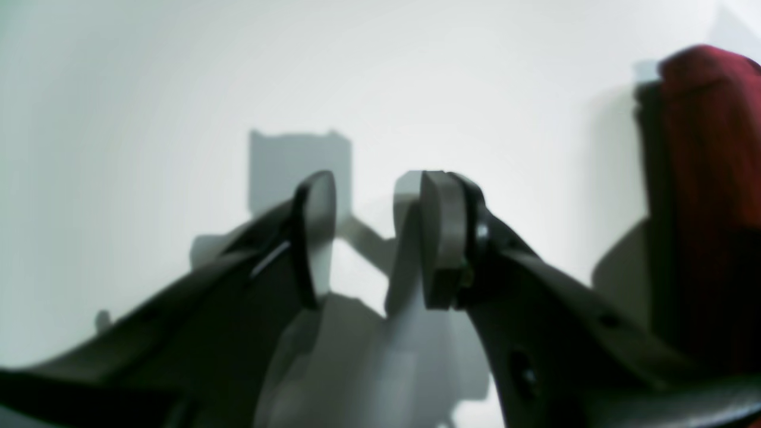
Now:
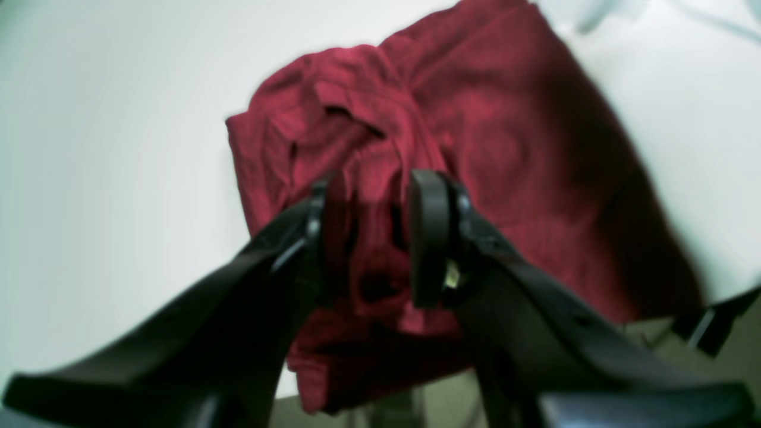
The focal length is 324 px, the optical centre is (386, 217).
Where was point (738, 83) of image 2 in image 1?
out of view
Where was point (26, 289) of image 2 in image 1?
[101, 219]
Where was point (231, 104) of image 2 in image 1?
[621, 28]
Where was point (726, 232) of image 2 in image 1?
out of view
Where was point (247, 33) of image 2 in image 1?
out of view
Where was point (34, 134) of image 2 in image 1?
out of view
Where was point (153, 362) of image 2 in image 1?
on the gripper
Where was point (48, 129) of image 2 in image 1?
out of view
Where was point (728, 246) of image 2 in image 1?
out of view
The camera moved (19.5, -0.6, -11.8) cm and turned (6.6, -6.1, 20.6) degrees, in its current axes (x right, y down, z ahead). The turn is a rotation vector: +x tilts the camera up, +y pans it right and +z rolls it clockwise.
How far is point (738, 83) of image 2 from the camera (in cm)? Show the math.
In image 1: out of view, so can't triangulate
Depth ≈ 17.0 cm
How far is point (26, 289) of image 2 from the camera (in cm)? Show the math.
In image 1: (101, 219)
Lens distortion: too large to triangulate
Depth ≈ 24.4 cm
